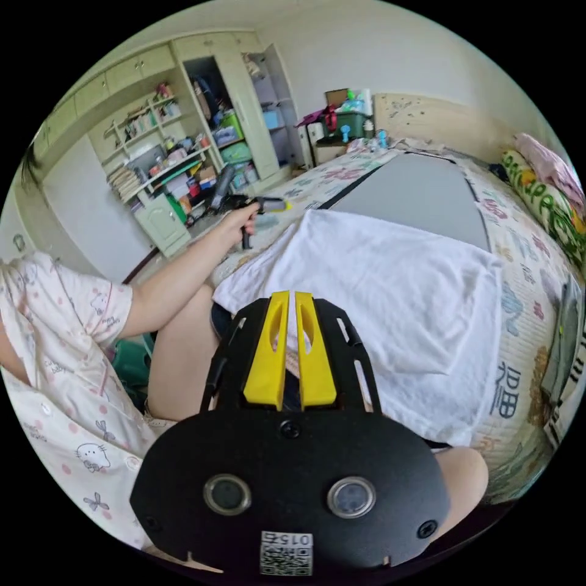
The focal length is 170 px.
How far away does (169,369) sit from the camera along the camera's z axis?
363mm

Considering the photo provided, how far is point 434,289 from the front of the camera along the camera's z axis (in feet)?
1.009

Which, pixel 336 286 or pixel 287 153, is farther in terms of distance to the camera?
pixel 287 153

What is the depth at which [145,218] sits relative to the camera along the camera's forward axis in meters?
2.179

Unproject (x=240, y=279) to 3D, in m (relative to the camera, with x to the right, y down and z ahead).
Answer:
(-0.148, -0.059, 0.519)

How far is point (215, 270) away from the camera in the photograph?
640 mm

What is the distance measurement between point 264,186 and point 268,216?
3280 mm

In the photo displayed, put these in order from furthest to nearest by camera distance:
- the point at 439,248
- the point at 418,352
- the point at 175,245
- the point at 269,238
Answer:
the point at 175,245 > the point at 269,238 > the point at 439,248 > the point at 418,352

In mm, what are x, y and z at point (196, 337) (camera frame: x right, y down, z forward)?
(-256, 110, 434)

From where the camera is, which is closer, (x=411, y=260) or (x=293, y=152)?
(x=411, y=260)

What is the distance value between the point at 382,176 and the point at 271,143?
3453mm

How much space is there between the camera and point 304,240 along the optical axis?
1.713ft

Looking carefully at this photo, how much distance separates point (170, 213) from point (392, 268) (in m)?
3.509

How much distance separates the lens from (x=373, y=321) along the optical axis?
0.320 m

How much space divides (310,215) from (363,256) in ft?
0.980

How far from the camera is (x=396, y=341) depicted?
11.17 inches

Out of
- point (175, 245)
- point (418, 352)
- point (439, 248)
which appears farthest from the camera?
point (175, 245)

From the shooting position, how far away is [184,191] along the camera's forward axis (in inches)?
105.20

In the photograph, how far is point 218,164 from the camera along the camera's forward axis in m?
2.552

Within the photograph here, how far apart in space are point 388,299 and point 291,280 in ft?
0.773

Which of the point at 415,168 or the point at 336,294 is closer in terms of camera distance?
the point at 336,294

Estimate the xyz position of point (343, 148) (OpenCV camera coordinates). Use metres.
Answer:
(0.866, -2.364, 2.028)

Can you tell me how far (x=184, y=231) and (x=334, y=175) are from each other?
295.9cm
